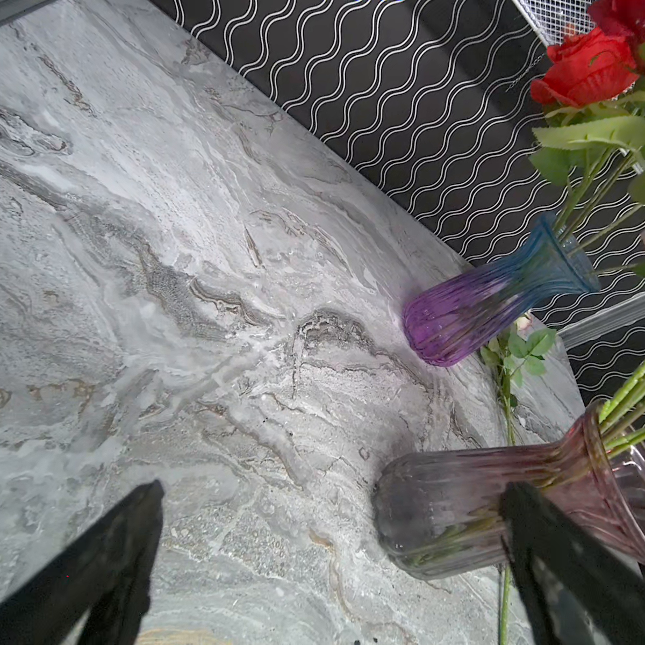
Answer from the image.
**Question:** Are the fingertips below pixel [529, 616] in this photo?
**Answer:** No.

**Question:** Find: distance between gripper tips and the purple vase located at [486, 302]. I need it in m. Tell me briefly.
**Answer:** roughly 0.401 m

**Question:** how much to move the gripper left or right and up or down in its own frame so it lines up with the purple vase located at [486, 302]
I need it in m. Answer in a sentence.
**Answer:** It's 0.186 m right and 0.111 m down in the gripper's frame.

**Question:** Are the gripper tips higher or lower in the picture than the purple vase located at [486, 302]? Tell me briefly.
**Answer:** In the picture, the gripper tips appear lower than the purple vase located at [486, 302].

